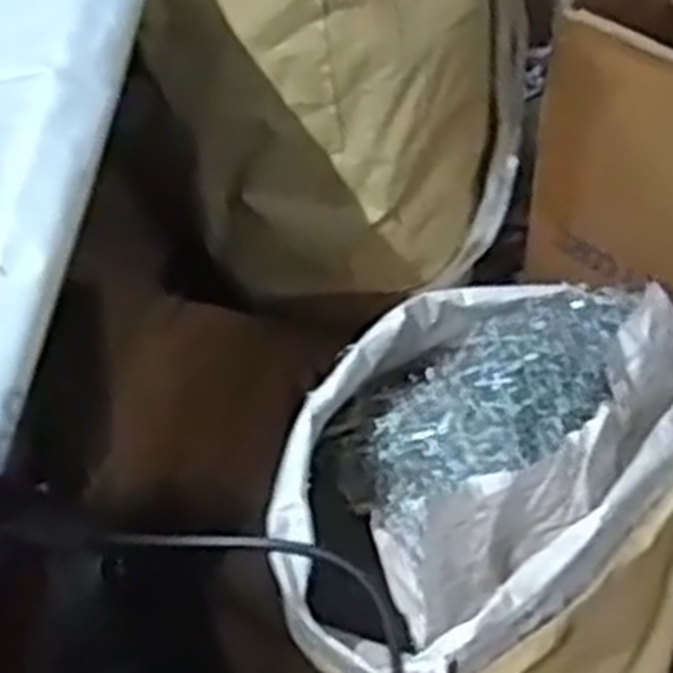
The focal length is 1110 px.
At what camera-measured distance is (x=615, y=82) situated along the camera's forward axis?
1.013 m

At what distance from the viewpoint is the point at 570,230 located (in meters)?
1.173

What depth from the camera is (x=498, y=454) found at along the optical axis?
78.5cm

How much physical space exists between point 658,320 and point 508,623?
283 mm

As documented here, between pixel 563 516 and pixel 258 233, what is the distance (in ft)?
1.661

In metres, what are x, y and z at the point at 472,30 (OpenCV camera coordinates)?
(0.130, -0.292, 1.049)

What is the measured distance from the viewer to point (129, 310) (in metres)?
1.080

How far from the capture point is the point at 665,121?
99.5 cm

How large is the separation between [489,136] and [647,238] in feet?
0.626

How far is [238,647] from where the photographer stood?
836mm

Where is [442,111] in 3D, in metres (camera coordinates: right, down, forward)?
(0.104, -0.221, 1.079)

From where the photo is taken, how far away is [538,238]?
4.044 feet

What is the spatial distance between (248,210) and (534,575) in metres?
0.564

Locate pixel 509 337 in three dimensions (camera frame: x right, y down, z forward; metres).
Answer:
(0.129, 0.000, 0.831)

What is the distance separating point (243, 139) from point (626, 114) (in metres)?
0.357

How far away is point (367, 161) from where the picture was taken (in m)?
1.060

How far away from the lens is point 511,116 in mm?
1135
